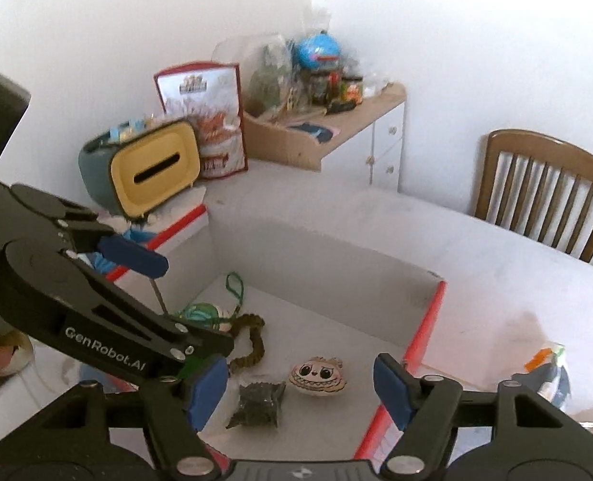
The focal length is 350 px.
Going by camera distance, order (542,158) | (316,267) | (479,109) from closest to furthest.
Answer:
(316,267) → (542,158) → (479,109)

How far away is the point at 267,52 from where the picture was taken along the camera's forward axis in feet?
2.91

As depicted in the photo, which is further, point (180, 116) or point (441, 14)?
point (441, 14)

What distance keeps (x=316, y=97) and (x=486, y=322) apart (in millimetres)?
812

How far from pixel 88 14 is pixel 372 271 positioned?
0.71m

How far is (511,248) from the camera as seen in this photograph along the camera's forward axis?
48.3cm

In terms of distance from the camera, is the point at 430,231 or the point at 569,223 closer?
the point at 430,231

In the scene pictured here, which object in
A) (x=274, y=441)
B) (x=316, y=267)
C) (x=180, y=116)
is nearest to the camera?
(x=274, y=441)

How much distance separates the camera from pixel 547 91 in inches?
32.67

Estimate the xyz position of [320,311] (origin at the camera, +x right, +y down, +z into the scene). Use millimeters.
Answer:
(28, 81, 403)

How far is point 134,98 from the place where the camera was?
2.264 ft

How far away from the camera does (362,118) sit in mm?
900

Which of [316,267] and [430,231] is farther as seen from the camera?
[430,231]

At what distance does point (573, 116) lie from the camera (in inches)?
31.96

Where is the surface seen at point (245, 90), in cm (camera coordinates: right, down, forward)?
(-12.8, -38.1, 84.7)

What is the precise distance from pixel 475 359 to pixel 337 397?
0.16 m

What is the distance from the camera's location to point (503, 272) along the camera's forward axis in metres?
0.45

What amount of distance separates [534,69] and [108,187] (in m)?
1.14

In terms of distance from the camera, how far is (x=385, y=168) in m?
1.08

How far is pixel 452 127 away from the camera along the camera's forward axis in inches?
42.56

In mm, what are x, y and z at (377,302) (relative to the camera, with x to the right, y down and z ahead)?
(81, 61, 346)

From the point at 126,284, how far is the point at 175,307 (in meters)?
0.09

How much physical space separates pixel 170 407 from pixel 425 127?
124.2 centimetres
